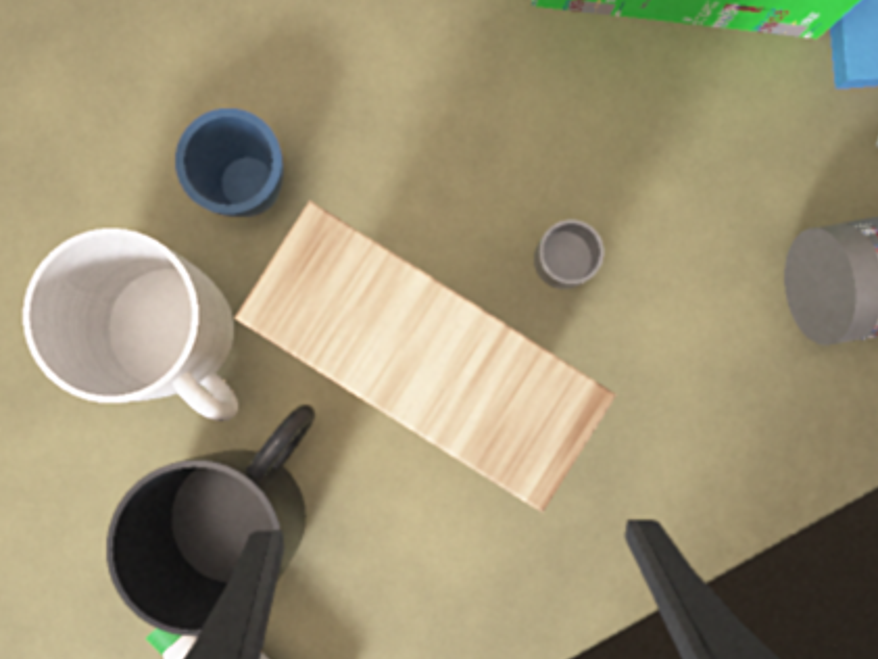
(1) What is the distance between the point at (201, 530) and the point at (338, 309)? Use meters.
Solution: ~0.23m
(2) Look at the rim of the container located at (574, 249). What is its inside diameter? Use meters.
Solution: ~0.03m
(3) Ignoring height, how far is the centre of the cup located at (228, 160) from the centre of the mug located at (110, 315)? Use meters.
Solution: ~0.10m
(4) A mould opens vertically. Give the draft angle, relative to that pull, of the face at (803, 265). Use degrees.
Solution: ~0°
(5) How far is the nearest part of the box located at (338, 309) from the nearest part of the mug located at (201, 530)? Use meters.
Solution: ~0.03m
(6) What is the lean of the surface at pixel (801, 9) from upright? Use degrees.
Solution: ~0°
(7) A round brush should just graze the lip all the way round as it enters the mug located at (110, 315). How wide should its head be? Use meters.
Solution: ~0.08m
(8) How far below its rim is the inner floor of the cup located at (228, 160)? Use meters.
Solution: ~0.04m
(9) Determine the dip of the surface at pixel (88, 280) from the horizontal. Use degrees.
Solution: ~87°
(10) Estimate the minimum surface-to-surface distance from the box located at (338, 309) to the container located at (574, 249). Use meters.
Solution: ~0.06m
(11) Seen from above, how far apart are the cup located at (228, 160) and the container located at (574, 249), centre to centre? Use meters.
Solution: ~0.19m
